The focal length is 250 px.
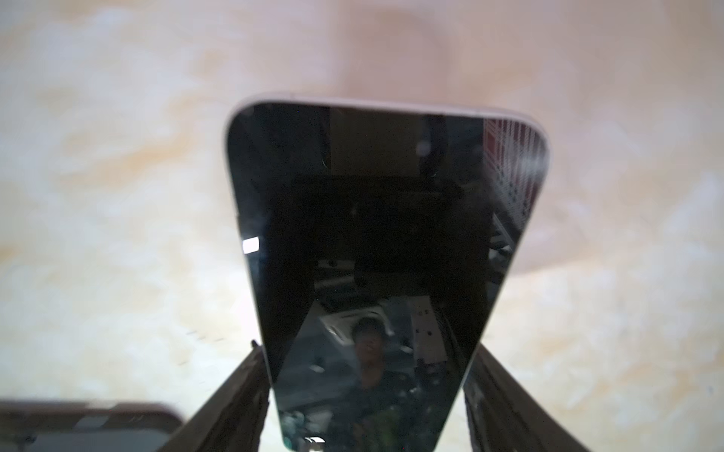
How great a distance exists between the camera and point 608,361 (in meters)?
0.12

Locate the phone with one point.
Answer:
(376,234)

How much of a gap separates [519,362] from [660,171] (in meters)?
0.10

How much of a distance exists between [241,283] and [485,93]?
13.1 centimetres

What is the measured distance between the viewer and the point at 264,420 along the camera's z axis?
9.0 centimetres

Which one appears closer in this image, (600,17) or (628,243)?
(600,17)

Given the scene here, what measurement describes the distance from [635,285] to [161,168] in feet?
0.69

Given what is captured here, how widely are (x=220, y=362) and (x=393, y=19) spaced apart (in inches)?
6.93

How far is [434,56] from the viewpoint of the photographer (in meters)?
0.09

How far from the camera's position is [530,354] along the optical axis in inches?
4.84

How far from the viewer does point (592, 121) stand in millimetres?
91

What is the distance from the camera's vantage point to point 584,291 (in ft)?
0.36

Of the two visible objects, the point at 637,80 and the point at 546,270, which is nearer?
the point at 637,80

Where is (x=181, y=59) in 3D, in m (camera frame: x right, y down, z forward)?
(-0.070, -0.056, 0.094)

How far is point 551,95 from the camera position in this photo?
0.09 m

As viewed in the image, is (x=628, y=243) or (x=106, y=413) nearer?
(x=628, y=243)

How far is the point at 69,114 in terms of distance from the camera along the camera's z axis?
0.341ft

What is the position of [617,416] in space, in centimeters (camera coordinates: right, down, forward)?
(13.1, 9.6, 13.2)
